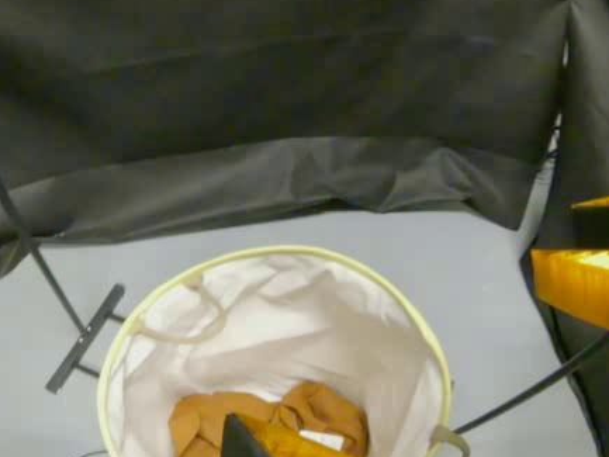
Q: what depth is the hamper @ <435, 383> at
[centimeters]
A: 40.6
Q: what depth is the surface at <200, 56> at
[centimeters]
A: 74.6
Q: what depth is the surface at <339, 121> at
[centimeters]
A: 91.6
